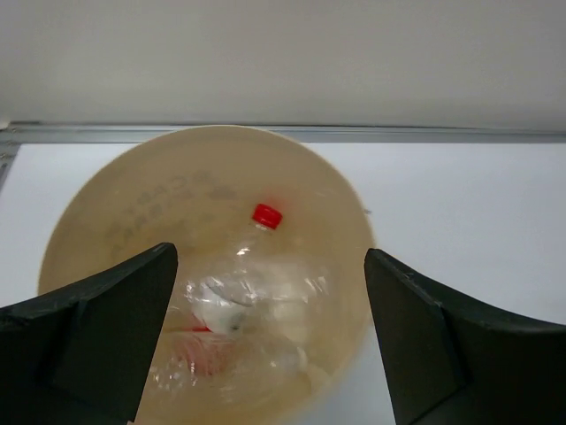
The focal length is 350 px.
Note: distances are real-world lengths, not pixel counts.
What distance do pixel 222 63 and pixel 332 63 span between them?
17.2 cm

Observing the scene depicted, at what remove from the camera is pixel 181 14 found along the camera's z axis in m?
0.468

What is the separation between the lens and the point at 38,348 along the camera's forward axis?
0.068m

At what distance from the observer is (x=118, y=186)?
29.2 cm

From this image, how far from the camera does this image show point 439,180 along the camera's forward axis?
1.966 feet

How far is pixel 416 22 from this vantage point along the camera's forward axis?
0.486m

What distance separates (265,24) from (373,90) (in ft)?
0.702

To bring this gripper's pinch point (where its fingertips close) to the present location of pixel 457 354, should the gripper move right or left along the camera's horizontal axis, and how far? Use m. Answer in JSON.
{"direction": "right", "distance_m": 0.042}

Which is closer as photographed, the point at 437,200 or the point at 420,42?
the point at 420,42

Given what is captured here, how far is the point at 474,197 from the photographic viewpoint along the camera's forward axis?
1.917ft

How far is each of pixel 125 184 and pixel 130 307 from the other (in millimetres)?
217

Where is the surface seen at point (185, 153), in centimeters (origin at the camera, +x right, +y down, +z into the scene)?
(-8.9, -5.6, 31.6)

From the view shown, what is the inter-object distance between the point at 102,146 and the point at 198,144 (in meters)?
0.375

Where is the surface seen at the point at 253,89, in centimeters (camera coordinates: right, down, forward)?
(-4.9, -21.0, 57.9)

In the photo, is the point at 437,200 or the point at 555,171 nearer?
the point at 437,200

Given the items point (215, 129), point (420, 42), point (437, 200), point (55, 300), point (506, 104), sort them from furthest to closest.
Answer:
point (506, 104) → point (437, 200) → point (420, 42) → point (215, 129) → point (55, 300)

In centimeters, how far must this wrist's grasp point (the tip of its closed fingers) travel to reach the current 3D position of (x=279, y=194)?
20.5

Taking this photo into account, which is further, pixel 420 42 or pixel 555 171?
pixel 555 171

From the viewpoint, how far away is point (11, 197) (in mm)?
534

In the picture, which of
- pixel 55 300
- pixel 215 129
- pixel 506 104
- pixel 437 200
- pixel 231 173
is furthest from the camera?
pixel 506 104

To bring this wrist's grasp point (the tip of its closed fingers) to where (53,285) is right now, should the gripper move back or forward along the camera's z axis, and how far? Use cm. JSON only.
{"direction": "forward", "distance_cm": 8.9}

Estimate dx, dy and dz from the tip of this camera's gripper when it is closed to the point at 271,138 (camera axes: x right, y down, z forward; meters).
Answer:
(-0.004, -0.083, 0.151)

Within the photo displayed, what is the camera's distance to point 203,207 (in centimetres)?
38.6

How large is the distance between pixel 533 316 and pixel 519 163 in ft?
0.952

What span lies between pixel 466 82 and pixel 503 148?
0.160 meters

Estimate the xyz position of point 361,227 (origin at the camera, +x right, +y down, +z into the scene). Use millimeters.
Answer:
(60, 9, 266)

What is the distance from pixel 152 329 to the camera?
0.125 metres
